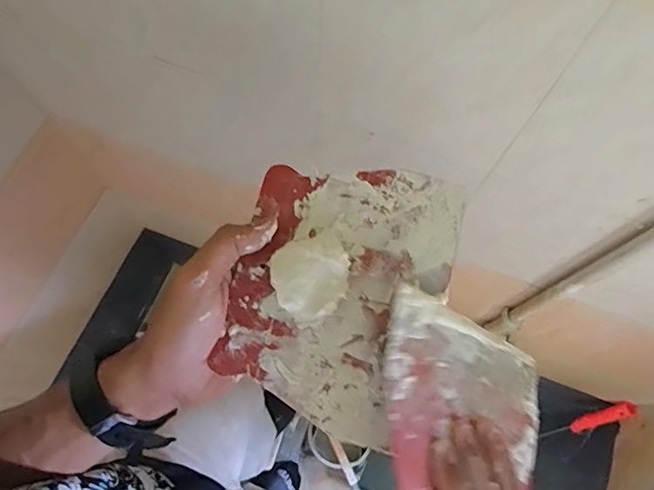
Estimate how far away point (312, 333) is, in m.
0.287
